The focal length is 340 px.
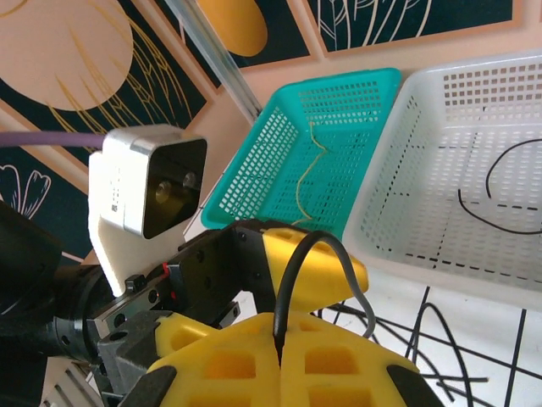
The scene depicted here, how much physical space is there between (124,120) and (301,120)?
36.7cm

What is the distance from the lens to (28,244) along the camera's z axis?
16.6 centimetres

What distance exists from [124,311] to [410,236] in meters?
0.422

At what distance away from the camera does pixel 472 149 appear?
1.672 feet

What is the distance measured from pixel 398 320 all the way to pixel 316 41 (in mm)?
538

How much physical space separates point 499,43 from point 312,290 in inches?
21.62

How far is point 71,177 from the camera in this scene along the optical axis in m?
0.621

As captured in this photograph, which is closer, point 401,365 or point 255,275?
point 401,365

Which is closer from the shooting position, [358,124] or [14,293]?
[14,293]

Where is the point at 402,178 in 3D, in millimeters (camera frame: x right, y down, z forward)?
(194, -42, 491)

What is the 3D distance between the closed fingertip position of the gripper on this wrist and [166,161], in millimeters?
83

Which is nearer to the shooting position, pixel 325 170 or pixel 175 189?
pixel 175 189

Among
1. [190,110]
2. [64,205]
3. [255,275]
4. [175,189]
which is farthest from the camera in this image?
[190,110]

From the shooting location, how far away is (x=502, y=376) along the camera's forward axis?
342 millimetres

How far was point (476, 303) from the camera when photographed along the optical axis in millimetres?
391

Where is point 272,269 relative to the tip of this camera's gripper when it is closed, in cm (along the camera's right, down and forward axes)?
(-0.1, 0.2, 10.2)

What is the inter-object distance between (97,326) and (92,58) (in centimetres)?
64.2

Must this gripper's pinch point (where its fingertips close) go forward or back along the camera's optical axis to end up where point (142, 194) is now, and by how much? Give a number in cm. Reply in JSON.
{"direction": "forward", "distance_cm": 4.0}

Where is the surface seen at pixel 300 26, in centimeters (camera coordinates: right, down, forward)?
(5.8, -35.4, 65.4)

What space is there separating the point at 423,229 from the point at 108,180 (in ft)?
1.446

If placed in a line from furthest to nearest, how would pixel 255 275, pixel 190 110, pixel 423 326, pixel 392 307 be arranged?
1. pixel 190 110
2. pixel 392 307
3. pixel 423 326
4. pixel 255 275

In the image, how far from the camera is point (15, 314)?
0.160 m

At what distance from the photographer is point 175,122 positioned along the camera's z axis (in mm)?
769

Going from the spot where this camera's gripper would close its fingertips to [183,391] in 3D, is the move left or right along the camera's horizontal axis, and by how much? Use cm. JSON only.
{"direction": "left", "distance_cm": 1.7}

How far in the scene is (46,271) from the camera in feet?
0.560

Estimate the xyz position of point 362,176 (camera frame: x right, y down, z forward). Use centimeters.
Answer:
(12.4, -4.1, 45.1)

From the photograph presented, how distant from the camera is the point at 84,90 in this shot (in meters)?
0.618
